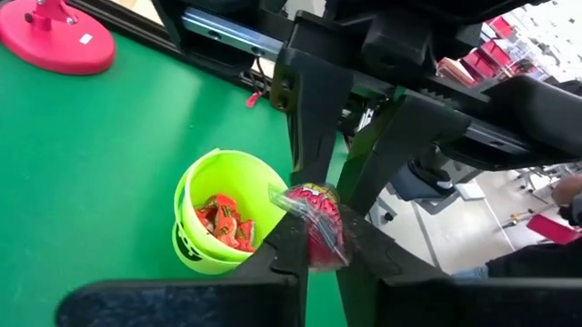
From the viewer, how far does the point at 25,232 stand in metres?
0.314

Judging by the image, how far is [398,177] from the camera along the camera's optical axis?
1642 millimetres

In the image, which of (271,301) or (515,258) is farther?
(515,258)

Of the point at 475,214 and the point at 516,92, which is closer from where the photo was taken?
the point at 516,92

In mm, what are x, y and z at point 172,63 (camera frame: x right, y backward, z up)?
(-252, -609, 215)

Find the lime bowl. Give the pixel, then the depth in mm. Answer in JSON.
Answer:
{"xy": [218, 227], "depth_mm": 377}

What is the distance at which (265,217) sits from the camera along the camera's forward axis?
1.441ft

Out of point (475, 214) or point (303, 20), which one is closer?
point (303, 20)

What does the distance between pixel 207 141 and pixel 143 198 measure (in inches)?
6.55

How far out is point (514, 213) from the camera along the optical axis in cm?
383.8

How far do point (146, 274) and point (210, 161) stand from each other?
0.159 m

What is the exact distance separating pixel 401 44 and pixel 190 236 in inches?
11.40

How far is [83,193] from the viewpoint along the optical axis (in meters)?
0.369

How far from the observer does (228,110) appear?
2.047 feet

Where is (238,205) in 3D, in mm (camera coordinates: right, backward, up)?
(-84, -453, -61)

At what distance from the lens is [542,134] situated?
11.5 centimetres

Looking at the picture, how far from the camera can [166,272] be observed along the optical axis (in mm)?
371

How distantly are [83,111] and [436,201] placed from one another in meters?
1.748

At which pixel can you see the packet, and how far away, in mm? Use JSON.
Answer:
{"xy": [316, 238], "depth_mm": 91}
